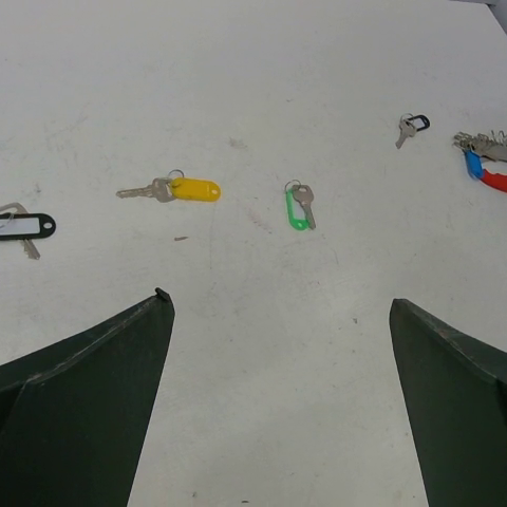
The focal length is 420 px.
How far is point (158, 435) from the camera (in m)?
0.31
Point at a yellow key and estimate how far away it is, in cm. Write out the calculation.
Pixel: (187, 189)
Edge pixels: (170, 187), (220, 191)
Span in pixels = √((220 − 170)² + (191 − 187)²) = 50 px
True span ≈ 4.8 cm
Distance = focal length × true span ÷ span in pixels = 420 × 4.8 ÷ 50 = 40.3 cm
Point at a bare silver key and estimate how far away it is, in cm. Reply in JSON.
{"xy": [302, 194], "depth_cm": 44.9}
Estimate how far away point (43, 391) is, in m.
0.08
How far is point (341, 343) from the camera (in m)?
0.40
